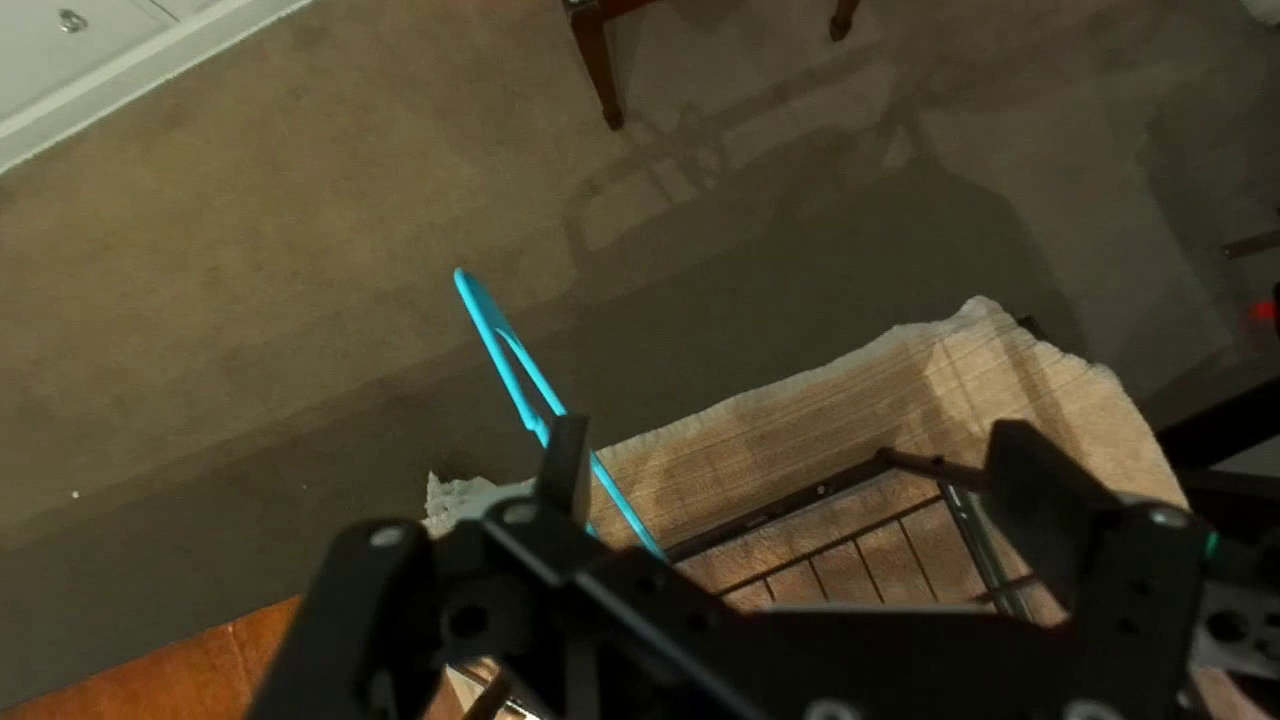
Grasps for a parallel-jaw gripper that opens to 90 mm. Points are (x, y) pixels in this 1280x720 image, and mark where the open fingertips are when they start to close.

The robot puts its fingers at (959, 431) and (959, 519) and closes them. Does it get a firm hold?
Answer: Yes

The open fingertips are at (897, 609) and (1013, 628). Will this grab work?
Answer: No

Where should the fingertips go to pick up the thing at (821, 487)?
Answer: [[913, 482], [967, 499]]

